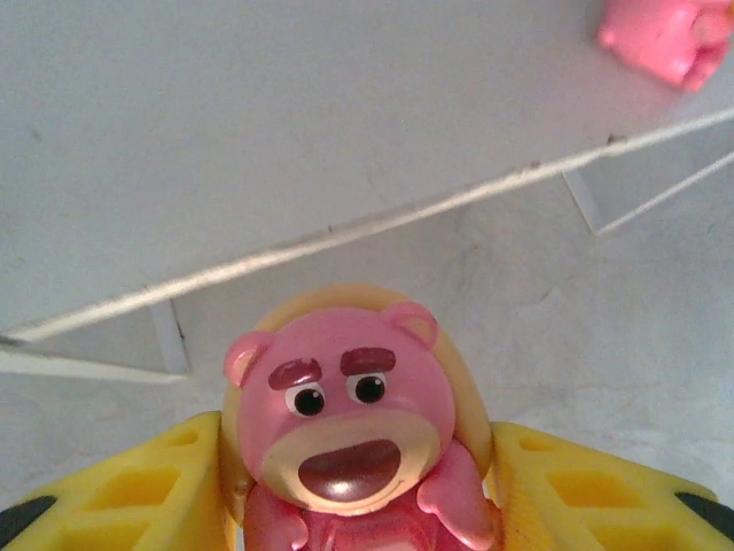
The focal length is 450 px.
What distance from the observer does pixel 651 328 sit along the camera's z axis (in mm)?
291

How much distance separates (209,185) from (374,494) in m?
0.084

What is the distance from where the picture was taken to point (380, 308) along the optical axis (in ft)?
0.259

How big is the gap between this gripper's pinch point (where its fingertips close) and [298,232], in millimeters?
54

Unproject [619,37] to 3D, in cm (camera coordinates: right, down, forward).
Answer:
(7.6, -7.0, 13.0)

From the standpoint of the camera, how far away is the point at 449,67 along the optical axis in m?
0.131

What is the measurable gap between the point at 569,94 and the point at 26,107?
15.0 cm

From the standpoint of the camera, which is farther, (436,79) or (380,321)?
(436,79)

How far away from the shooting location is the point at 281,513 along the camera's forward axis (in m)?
0.072

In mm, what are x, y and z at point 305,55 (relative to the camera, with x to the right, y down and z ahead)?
(-16, -63, 127)

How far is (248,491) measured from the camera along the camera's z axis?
0.265 ft

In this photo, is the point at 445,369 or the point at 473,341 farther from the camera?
the point at 473,341

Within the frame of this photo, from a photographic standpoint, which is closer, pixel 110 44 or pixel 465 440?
pixel 465 440

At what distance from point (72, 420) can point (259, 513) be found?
0.744 feet

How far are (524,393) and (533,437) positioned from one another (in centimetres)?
20.8

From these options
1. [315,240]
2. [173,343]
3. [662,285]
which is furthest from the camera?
[662,285]

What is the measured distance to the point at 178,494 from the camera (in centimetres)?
6.3

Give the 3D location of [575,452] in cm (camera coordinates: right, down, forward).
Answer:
(3.6, 2.9, 7.5)

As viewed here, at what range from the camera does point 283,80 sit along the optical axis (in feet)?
0.409

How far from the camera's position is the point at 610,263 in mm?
300

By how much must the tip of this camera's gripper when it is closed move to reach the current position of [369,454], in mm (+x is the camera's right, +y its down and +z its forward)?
(1, -8, -24)

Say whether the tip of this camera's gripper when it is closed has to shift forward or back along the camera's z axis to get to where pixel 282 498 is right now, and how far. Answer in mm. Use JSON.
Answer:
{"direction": "back", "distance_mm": 20}

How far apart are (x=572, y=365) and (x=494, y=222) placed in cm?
10.3

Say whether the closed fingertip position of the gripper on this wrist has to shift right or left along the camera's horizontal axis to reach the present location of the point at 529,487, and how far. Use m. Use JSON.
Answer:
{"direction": "right", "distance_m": 0.024}

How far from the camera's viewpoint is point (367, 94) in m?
0.126

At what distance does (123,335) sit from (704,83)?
28.7cm

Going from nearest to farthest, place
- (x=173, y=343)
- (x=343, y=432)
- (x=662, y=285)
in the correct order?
(x=343, y=432) < (x=173, y=343) < (x=662, y=285)
